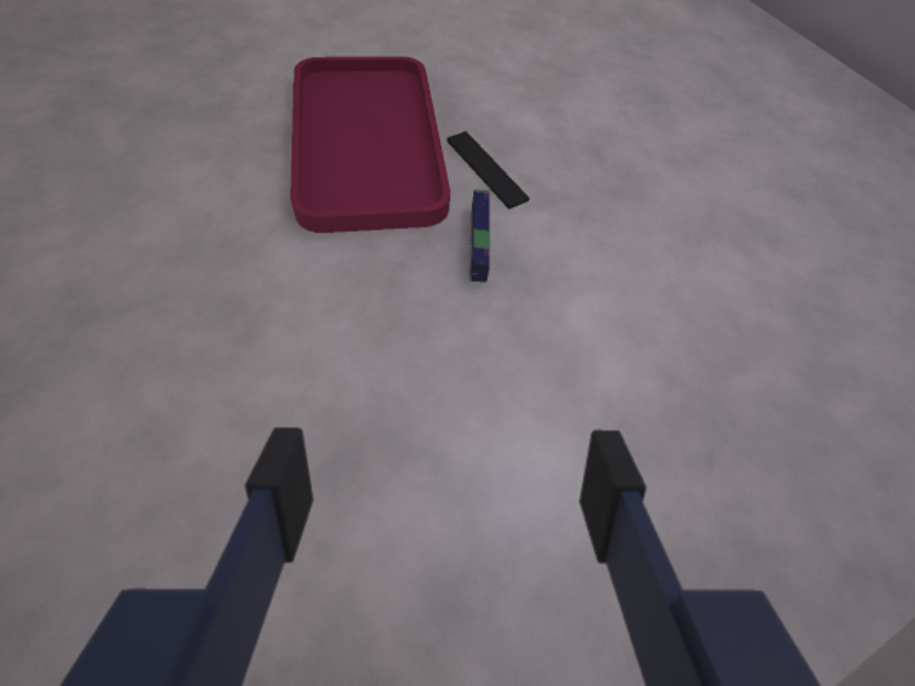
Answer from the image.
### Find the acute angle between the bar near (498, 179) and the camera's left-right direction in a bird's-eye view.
58 degrees.

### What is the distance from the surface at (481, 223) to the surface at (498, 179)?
7 cm.

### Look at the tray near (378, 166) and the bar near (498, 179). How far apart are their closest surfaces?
1 cm.

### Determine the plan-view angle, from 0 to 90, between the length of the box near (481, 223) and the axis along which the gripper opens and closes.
88 degrees.

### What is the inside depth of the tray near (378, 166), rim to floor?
1 cm.

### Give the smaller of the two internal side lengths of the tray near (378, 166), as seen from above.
11 cm.

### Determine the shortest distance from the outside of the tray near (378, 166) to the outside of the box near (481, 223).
2 cm.

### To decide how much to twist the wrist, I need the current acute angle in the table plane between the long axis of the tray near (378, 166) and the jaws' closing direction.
81 degrees.

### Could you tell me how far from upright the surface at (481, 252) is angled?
90 degrees.

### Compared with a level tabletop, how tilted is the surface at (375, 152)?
0 degrees.

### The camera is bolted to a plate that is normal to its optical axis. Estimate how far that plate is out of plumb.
58 degrees.

